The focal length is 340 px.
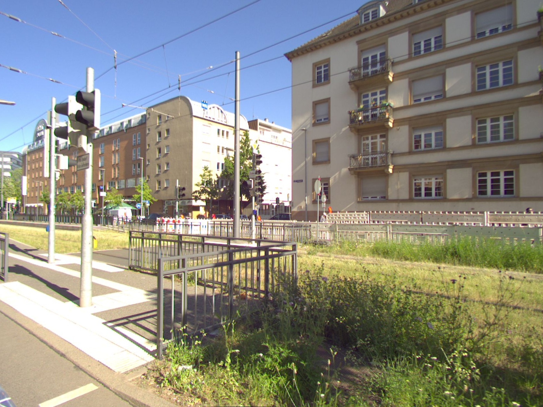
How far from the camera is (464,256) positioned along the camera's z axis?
1049cm

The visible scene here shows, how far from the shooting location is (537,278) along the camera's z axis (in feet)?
27.6

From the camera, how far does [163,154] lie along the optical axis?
55.2 metres

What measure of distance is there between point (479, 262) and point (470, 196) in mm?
13299

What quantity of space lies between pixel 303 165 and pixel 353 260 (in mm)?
19145

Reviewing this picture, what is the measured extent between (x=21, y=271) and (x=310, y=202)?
2290 cm

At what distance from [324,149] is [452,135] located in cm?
908

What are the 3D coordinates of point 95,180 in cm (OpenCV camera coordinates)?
(-3857, -485, 7149)

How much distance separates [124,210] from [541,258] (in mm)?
45011

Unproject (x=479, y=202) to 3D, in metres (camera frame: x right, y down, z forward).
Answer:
(12.41, -0.05, 21.36)

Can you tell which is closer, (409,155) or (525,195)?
(525,195)

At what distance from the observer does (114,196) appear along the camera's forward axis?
54.2m

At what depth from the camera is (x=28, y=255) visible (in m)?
10.5

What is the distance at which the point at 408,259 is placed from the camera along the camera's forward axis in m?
11.0

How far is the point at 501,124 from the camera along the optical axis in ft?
68.9

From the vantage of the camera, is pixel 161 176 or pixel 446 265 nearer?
pixel 446 265

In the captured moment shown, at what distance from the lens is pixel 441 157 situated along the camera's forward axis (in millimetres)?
22654

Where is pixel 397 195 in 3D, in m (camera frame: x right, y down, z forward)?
(8.65, -0.58, 24.28)

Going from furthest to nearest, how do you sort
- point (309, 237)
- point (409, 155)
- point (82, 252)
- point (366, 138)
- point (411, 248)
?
point (366, 138), point (409, 155), point (309, 237), point (82, 252), point (411, 248)

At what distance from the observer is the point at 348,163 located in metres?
26.5

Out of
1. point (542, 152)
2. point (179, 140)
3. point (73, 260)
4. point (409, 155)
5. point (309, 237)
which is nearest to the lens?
point (73, 260)

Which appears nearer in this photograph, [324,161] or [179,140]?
[324,161]

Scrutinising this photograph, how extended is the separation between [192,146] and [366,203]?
32.5 metres
